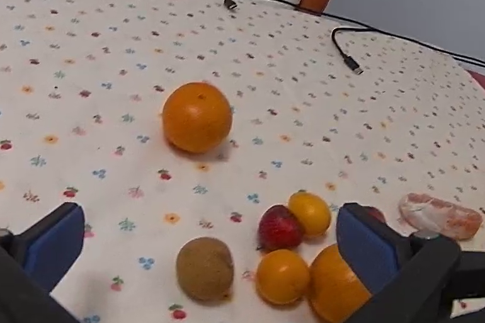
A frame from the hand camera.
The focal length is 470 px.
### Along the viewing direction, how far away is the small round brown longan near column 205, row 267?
19.0 cm

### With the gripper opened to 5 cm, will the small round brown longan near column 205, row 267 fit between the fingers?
Yep

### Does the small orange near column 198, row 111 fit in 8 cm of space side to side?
Yep

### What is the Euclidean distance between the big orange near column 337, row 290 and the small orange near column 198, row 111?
12.6 cm

